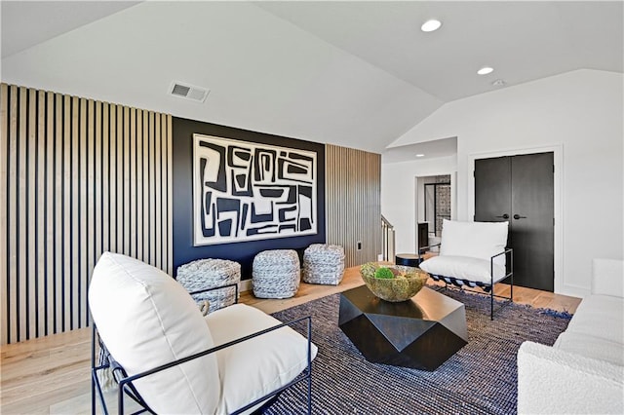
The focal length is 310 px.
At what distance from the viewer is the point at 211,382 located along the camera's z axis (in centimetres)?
120

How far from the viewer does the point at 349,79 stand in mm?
3881

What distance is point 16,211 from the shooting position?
2662 mm

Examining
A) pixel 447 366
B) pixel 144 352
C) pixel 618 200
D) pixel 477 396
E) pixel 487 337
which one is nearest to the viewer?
pixel 144 352

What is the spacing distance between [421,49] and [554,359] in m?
3.11

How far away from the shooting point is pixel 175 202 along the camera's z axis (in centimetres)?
361

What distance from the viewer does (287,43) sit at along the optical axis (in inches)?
119

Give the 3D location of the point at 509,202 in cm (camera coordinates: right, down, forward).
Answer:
(287, -8, 450)

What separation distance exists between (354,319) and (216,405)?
124 centimetres

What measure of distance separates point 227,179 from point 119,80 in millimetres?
1569

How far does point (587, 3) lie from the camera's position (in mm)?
2387

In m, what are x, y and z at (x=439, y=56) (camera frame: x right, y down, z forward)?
(1.41, -1.67, 3.45)

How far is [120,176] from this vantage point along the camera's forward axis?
3.20 m

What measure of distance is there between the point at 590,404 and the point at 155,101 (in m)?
3.83

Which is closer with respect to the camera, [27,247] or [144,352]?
[144,352]

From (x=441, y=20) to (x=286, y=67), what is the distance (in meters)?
1.56

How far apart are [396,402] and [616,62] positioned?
416 centimetres

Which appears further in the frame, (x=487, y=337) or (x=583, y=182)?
(x=583, y=182)

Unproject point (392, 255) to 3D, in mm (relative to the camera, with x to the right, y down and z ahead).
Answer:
(1691, 1014, 6523)

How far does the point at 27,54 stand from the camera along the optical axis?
243cm

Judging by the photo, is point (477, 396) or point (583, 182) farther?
point (583, 182)

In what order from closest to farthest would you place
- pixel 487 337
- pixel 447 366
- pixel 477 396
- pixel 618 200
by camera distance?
pixel 477 396, pixel 447 366, pixel 487 337, pixel 618 200

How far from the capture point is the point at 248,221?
13.9ft
